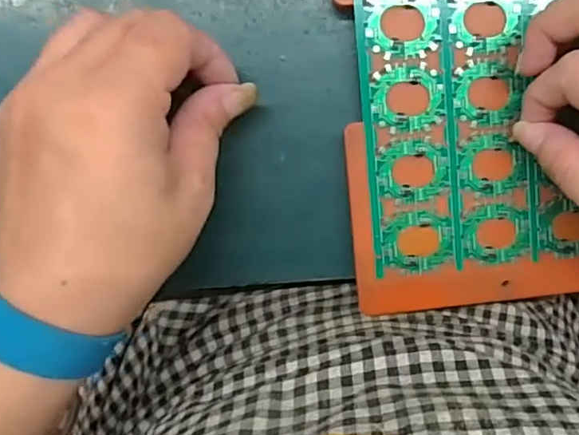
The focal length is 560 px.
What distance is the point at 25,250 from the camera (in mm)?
208

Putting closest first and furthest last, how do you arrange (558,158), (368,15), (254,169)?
(558,158) < (368,15) < (254,169)

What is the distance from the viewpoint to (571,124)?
22.0cm

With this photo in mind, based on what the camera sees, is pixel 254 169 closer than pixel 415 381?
No

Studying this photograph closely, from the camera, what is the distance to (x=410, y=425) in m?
0.20

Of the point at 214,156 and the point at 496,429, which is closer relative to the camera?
the point at 496,429

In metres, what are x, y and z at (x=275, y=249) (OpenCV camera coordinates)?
(-0.004, 0.016, 0.284)

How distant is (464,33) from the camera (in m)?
0.25

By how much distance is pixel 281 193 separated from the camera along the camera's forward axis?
28.1 cm

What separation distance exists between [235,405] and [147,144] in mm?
110

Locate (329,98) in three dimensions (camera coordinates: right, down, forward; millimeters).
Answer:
(21, -58, 273)

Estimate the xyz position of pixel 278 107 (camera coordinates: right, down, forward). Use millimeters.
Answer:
(-3, -53, 275)

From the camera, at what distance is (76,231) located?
0.20 metres

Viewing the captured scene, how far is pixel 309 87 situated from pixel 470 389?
157 mm

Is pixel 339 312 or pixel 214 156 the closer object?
pixel 214 156

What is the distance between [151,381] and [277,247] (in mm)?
113

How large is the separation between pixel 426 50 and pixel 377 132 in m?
0.04

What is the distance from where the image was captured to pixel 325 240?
0.928ft

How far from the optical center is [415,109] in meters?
0.25

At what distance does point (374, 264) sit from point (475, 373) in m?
0.07

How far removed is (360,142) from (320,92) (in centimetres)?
3.5

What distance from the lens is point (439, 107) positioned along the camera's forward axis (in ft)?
0.83

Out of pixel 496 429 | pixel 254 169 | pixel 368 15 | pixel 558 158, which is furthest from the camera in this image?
pixel 254 169
